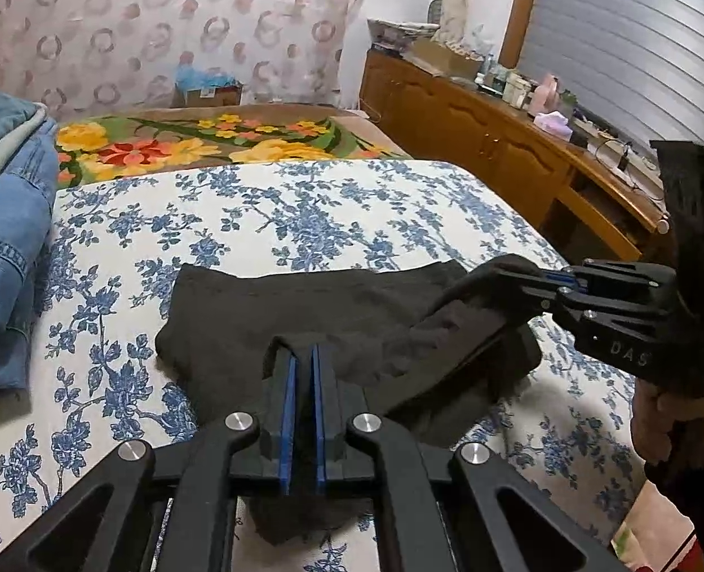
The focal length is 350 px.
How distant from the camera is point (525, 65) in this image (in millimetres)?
1475

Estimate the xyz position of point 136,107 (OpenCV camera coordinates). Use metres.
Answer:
(-1.136, -0.967, 1.449)

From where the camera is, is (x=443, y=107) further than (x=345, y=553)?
Yes

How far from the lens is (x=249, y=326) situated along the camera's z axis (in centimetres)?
18.7

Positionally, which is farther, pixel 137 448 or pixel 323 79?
pixel 323 79

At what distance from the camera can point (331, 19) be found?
62.10 inches

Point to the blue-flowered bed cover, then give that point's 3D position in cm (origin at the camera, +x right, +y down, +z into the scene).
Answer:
(317,213), at (-3.1, -6.6, 31.4)

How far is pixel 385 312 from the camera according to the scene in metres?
0.227

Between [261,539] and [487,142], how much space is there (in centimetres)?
156.9

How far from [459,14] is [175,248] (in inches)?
85.42

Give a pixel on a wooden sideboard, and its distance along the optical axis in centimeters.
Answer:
(497,145), 132.1 centimeters

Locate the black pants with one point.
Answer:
[305,309]

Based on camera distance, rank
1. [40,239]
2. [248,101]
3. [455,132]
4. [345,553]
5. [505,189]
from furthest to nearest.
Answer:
1. [248,101]
2. [455,132]
3. [505,189]
4. [40,239]
5. [345,553]

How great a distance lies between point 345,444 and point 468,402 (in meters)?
0.146

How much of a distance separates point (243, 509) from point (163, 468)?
0.322 feet

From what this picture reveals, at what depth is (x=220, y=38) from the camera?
1.417 metres

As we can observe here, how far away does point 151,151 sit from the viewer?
32.90 inches

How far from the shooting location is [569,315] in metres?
0.153

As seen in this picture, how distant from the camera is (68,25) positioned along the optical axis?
0.914 m

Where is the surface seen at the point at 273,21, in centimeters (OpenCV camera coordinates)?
(-37.7, -143.7, 146.8)
